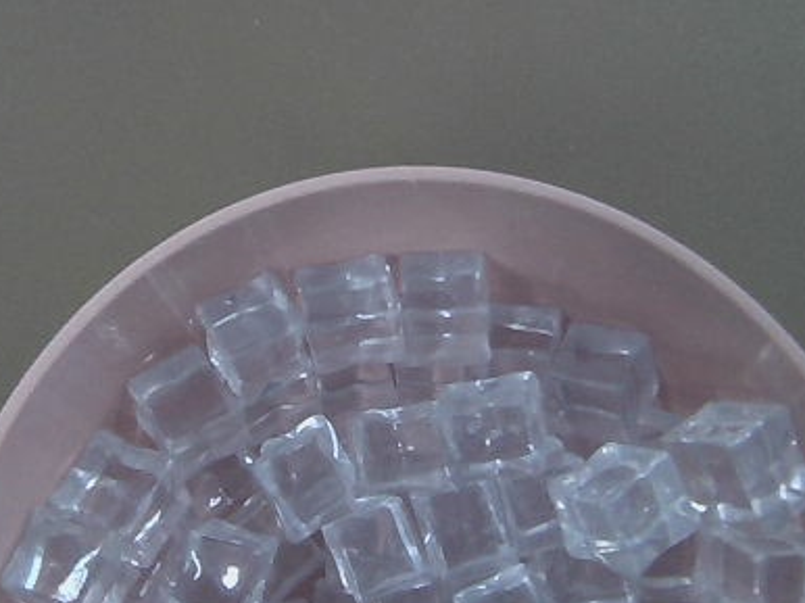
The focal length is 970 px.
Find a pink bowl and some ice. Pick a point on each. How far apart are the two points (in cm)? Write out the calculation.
Pink bowl: pixel (564, 249), depth ~ 22.6 cm
Ice: pixel (624, 505), depth ~ 22.1 cm
Offset across the image ~ 6.0 cm
Depth offset = 22.6 - 22.1 = 0.5 cm
Straight-line distance = sqrt(offset across the image**2 + depth offset**2) = sqrt(6.0**2 + 0.5**2) = 6.0 cm
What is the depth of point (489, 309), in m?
0.248
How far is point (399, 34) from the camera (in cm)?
32.0
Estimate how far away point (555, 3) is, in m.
0.324
